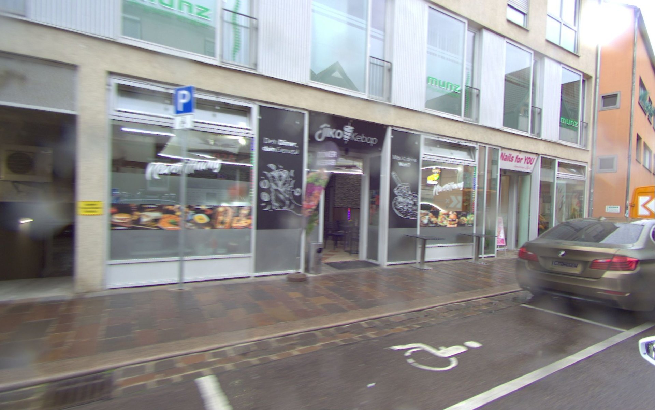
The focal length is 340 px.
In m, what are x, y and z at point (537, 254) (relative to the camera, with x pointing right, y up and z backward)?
(3.36, -0.73, -5.46)

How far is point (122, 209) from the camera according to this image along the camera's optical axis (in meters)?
5.18

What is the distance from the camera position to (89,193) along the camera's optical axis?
16.2ft

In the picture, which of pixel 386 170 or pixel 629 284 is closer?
pixel 629 284

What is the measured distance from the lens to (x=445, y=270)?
8961 millimetres

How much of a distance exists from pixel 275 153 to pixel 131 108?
243 centimetres

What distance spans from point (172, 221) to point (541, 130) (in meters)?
11.5

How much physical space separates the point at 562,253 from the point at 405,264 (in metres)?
3.54

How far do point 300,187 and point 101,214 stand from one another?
3338 millimetres

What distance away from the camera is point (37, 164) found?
9417mm

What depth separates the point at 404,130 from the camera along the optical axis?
8.34 meters

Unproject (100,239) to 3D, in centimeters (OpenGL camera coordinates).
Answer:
(-344, -46, -504)

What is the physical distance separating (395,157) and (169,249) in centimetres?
524

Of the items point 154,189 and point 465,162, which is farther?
point 465,162

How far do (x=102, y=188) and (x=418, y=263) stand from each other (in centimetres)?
649

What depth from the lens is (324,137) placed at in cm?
696

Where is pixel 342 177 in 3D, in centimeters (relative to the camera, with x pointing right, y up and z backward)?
(47, 111, -1279)

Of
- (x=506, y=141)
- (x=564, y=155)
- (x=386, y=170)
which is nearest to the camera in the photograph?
(x=386, y=170)

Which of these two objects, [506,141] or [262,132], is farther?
[506,141]

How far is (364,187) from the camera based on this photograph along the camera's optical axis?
8.44m

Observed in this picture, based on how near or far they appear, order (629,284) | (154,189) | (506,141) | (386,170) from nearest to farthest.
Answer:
(629,284) < (154,189) < (386,170) < (506,141)

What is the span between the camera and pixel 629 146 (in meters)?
16.8

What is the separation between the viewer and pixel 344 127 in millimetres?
7317
